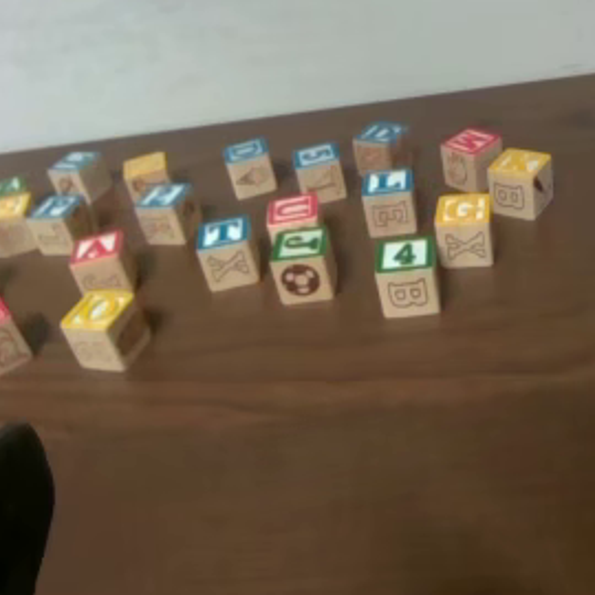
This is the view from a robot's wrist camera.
Edge to edge, how wide is the cube at (521, 170)?
a: 9.6 cm
b: 2.3 cm
c: 6.0 cm
d: 3.7 cm
Answer: d
Edge to edge, how wide is the block at (408, 291)?
a: 3.0 cm
b: 1.5 cm
Answer: a
Give me the range from the camera to the cube at (521, 170).
a: 42.4 cm
b: 19.7 cm
c: 9.1 cm
d: 91.6 cm
Answer: a
Give me the depth of the block at (408, 291).
a: 37.0 cm
b: 22.0 cm
c: 62.2 cm
d: 13.1 cm
Answer: a
